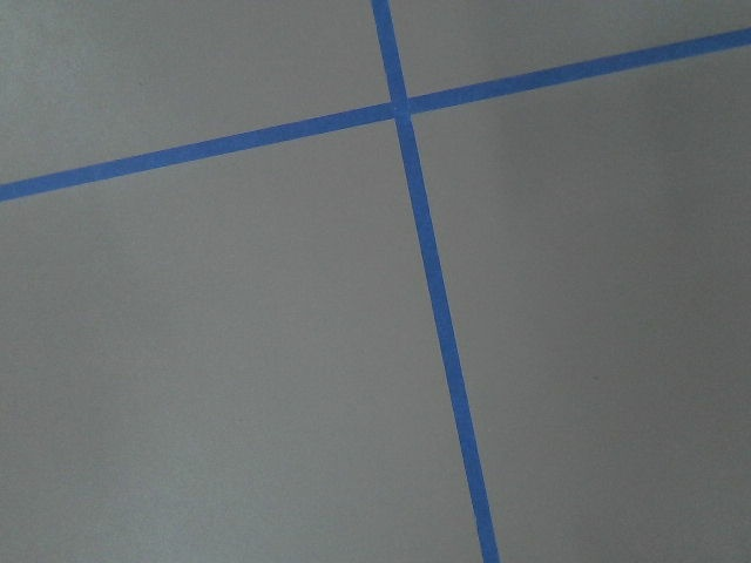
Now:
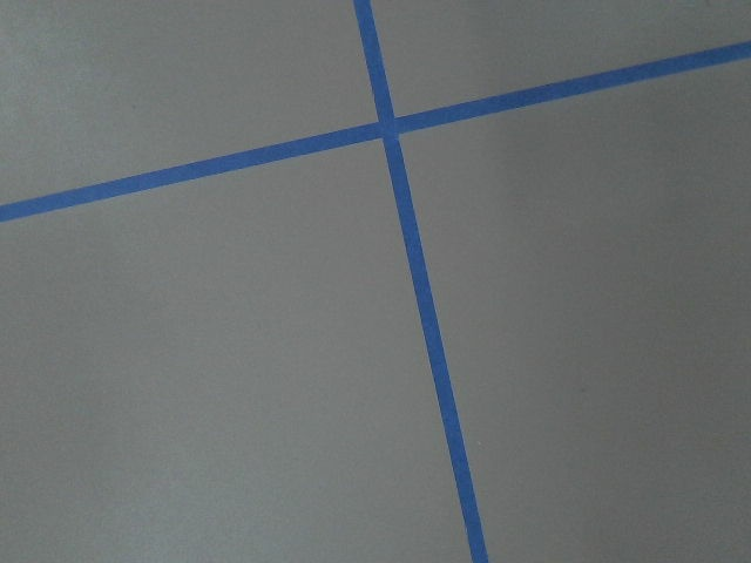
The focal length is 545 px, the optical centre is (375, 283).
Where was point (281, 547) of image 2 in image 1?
[286, 535]
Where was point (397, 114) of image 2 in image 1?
[409, 94]
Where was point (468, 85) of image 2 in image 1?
[482, 65]
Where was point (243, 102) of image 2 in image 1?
[253, 81]
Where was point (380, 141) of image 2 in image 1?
[393, 121]
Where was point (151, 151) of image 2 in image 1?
[159, 130]
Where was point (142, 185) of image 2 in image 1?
[149, 165]
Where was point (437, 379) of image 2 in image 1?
[447, 365]
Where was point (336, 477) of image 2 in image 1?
[343, 464]
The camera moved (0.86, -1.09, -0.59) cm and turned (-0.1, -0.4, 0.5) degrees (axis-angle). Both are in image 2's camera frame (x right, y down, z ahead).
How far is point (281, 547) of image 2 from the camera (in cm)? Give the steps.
Match in image 1: (286, 535)
Lens distortion: small
Without the rotation = (286, 535) rotated by (0.1, 0.4, -0.5) degrees = (292, 534)
Disparity in y = 534 − 547 = -13 px
Pixels from centre = 534 − 283 = 251 px
Depth = (focal length × move down − pixels from centre × move ahead) ÷ disparity = (545 × (-1.09) − 251 × (-0.59)) ÷ (-13) = (-594.05 − (-148.09)) ÷ (-13) = -445.96 ÷ (-13) = 34.3 cm
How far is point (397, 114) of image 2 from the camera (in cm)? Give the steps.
Match in image 1: (409, 94)
Lens distortion: small
Without the rotation = (409, 94) rotated by (0.1, 0.4, -0.5) degrees = (411, 93)
Disparity in y = 93 − 114 = -21 px
Pixels from centre = 93 − 283 = -190 px
Depth = (focal length × move down − pixels from centre × move ahead) ÷ disparity = (545 × (-1.09) − (-190) × (-0.59)) ÷ (-21) = (-594.05 − 112.1) ÷ (-21) = -706.15 ÷ (-21) = 33.6 cm
